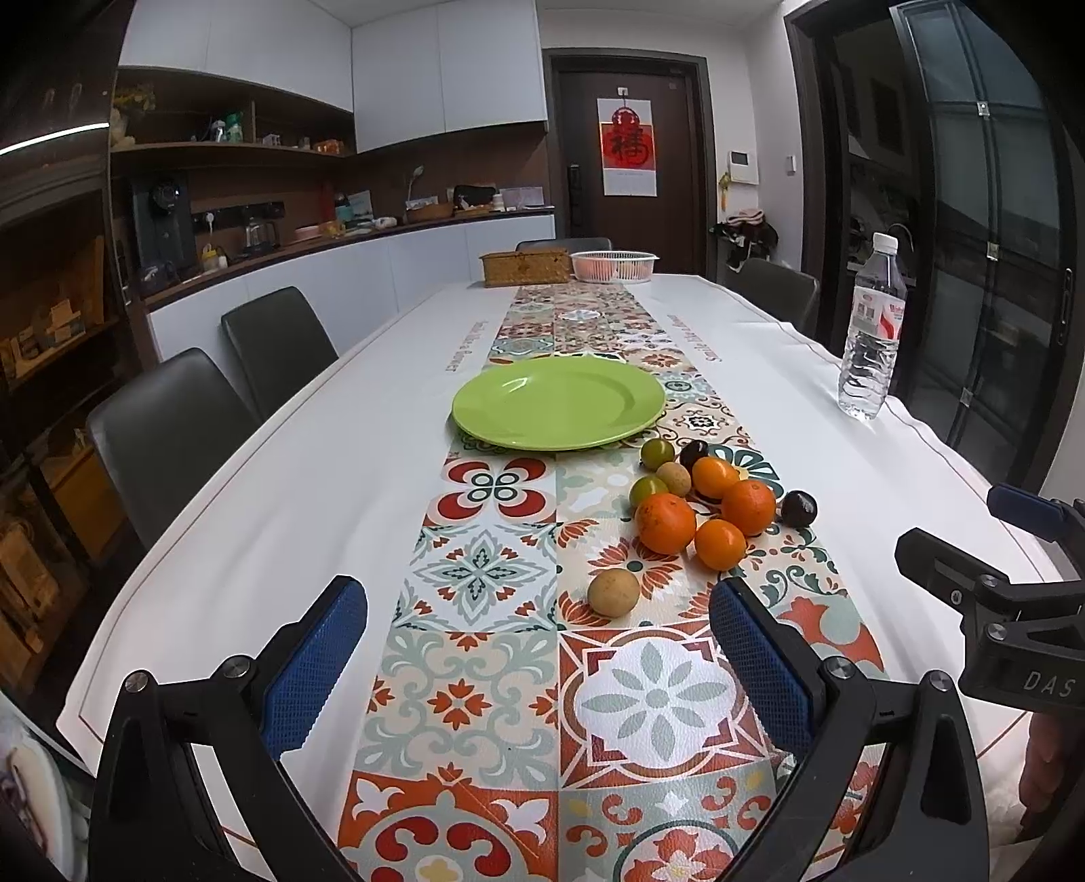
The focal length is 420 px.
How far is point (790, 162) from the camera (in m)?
1.42
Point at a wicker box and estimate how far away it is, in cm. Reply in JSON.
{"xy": [544, 264], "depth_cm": 110.4}
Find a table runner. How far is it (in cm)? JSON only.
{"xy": [536, 736], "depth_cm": 16.3}
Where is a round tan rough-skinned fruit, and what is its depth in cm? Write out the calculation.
Position in the image: (616, 589)
Endpoints: (605, 616), (621, 568)
Size in pixels = sqrt((621 - 605)^2 + (616 - 568)^2) = 51 px
Actual size ≈ 2.7 cm
Distance from the camera = focal length * actual size / size in pixels = 420 * 2.7 / 51 = 22.2 cm
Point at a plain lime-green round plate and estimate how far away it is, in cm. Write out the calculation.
Position in the image: (574, 402)
Endpoints: (452, 405), (663, 401)
Size in pixels = sqrt((663 - 452)^2 + (405 - 401)^2) = 211 px
Actual size ≈ 21.2 cm
Distance from the camera = focal length * actual size / size in pixels = 420 * 21.2 / 211 = 42.2 cm
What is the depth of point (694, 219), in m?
2.15
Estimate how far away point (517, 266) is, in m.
1.11
